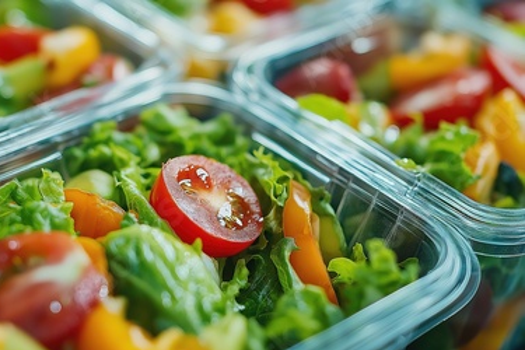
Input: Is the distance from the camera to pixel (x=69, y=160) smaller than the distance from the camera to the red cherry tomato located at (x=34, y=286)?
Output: no
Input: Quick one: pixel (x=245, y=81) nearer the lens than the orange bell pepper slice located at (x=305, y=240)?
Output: no
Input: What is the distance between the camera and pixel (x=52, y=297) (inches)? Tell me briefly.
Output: Around 11.8 in.
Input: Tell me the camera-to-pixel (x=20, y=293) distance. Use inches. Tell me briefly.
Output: It's about 11.8 in away.
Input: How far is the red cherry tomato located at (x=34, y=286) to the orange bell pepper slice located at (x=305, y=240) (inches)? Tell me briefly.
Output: approx 3.4 in
